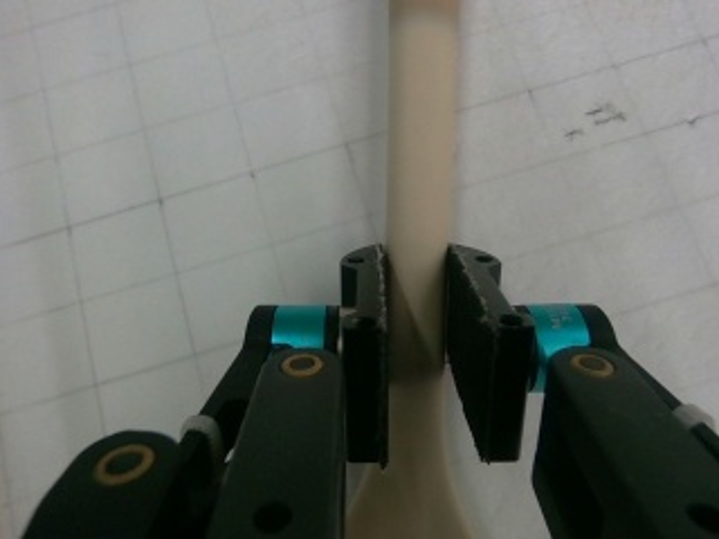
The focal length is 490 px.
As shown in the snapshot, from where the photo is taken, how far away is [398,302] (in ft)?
0.31

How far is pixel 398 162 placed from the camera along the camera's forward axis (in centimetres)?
10.2

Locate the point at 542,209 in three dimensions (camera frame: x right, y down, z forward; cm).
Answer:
(4.2, -1.4, 11.0)

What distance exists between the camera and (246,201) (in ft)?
0.38

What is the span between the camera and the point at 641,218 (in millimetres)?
109

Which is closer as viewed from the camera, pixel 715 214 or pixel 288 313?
pixel 288 313

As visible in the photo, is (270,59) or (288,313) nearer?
(288,313)

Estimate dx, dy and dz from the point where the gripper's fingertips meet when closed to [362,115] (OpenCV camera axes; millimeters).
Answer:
(-9, -45, 5)

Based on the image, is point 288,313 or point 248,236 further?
point 248,236

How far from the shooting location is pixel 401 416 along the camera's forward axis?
90mm

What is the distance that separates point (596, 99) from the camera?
0.12 metres

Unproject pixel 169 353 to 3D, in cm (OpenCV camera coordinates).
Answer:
(-4.2, 1.9, 10.9)

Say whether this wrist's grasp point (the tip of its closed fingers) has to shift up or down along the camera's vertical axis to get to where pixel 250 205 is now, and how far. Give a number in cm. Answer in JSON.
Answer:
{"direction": "up", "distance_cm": 2.3}

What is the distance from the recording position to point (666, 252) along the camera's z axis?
0.352ft

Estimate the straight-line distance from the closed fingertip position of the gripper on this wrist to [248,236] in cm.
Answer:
3.9

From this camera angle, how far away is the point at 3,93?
12.5 centimetres

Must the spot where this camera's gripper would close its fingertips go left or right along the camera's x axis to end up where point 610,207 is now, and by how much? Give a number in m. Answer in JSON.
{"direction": "right", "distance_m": 0.046}

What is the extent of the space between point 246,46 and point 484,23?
0.196 ft

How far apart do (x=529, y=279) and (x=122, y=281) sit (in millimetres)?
93

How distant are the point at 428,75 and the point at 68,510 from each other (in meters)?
0.10

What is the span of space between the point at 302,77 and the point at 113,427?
3.63 inches

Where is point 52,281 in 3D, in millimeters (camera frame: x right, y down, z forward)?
(-72, 3, 114)

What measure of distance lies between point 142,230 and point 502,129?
88 mm

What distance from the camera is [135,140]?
0.392 ft
